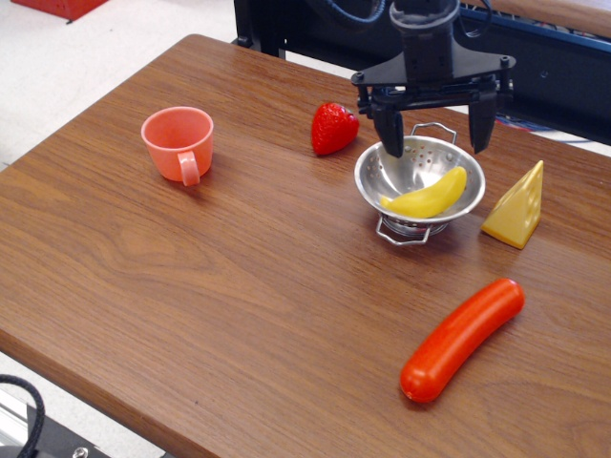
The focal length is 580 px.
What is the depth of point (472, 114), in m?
0.385
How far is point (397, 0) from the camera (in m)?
0.337
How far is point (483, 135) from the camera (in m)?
0.399
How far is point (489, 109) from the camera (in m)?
0.380
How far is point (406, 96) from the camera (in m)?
0.393
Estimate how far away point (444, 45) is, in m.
0.351
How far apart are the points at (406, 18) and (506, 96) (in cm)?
9.2
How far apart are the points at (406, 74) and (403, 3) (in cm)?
4.8
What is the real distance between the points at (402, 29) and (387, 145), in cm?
9.7
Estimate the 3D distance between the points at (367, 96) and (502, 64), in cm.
9.0
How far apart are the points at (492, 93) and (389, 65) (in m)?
0.070
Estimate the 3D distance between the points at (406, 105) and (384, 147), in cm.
3.6
